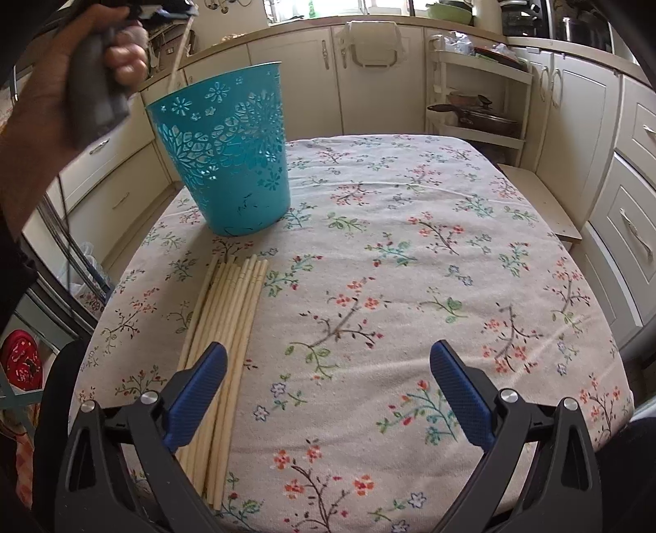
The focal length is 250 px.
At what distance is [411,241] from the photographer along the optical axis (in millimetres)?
210

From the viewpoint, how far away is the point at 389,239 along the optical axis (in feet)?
0.707

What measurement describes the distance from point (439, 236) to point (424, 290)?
0.066 m

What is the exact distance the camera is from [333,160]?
340mm

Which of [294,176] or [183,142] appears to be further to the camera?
[294,176]

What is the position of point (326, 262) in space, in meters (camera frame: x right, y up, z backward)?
(-0.001, 0.010, -0.205)

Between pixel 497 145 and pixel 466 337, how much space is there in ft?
3.299

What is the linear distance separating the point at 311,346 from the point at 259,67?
0.686ft

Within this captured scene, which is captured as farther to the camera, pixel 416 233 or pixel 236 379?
pixel 416 233

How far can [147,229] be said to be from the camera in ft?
3.666

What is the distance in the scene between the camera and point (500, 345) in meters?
0.132

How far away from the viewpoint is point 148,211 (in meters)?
1.179

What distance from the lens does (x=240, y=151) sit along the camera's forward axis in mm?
181

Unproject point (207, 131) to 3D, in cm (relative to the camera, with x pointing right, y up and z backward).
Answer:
(-9.3, 11.0, -15.5)

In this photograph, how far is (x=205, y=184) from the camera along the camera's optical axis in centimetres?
19.4

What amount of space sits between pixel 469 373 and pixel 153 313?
0.237 m

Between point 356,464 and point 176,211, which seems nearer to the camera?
point 356,464

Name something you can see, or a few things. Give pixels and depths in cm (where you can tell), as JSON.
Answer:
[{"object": "floral tablecloth", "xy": [411, 246], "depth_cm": 20.6}, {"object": "basket", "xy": [230, 164], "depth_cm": 18.4}, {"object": "chopstick", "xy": [178, 60]}, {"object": "wooden bench", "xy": [537, 197], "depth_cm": 51.9}]
